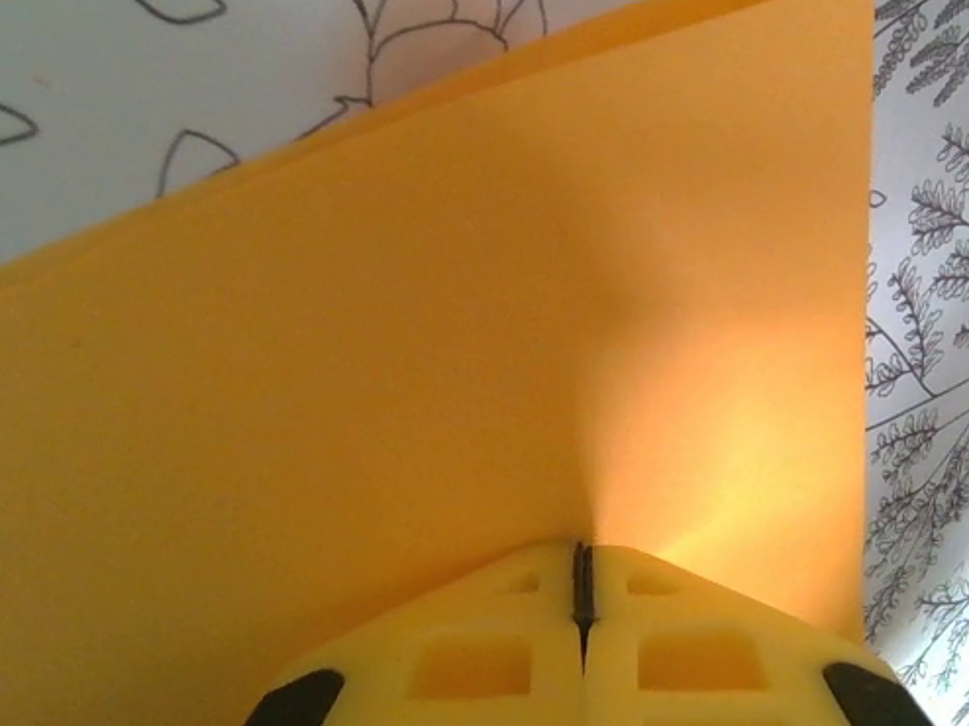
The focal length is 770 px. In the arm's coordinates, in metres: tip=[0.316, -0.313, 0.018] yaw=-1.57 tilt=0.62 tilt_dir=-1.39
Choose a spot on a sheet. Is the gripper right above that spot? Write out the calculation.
Sheet: at (524, 283)
Going straight down, the gripper lands at: (573, 574)
Gap right in the picture ≈ -0.008 m
Gap up in the picture ≈ 0.041 m
Picture right, in the arm's axes = (cos(yaw), sin(yaw)) = (cos(-1.57), sin(-1.57)) = (0.001, -1.000)
Picture up, in the arm's axes = (-sin(yaw), cos(yaw)) = (1.000, 0.001)
Move = gap right × picture right + gap up × picture up = -0.008 × (0.001, -1.000) + 0.041 × (1.000, 0.001) = (0.041, 0.008) m
Target = tip + move = (0.316, -0.313) + (0.041, 0.008) = (0.357, -0.305) m
Length of the move = √(0.041² + 0.008²) = 0.042 m
Lined up (within 0.02 m)? 0.042 ≥ 0.02, so no
